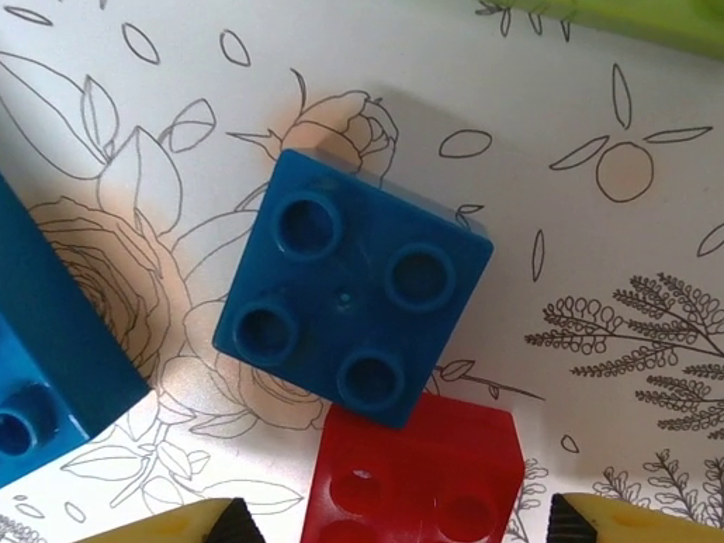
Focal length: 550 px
Reading the picture like a line of English text, which of the blue square brick at (353, 305) or the green brick at (613, 0) would you reach last? Answer: The green brick
Scanning the image right to left, which of the blue oblong brick at (2, 376) or the green brick at (613, 0) would the arm reach last? Answer: The blue oblong brick
After turning the picture upside down, would the blue oblong brick at (2, 376) end up nearer the bottom edge than the green brick at (613, 0)? Answer: No
Which way, right or left, should the blue oblong brick at (2, 376) be pushed, as seen from the camera, to bring it to the middle of the picture? Answer: Right
